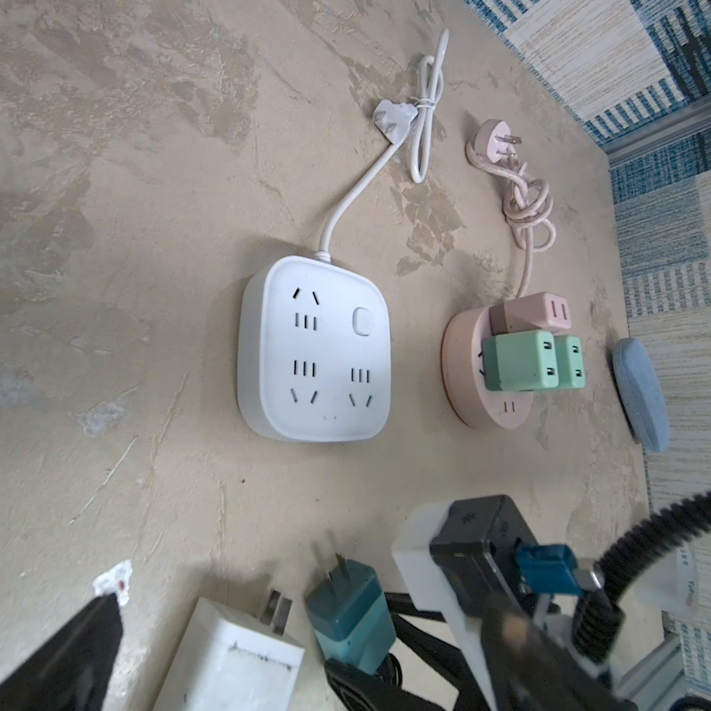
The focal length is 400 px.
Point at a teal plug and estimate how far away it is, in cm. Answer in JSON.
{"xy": [350, 609], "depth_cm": 21.9}
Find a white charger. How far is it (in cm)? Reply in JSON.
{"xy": [230, 658], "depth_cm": 17.4}
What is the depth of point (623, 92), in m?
0.612
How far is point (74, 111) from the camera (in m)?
0.198
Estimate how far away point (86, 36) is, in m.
0.207
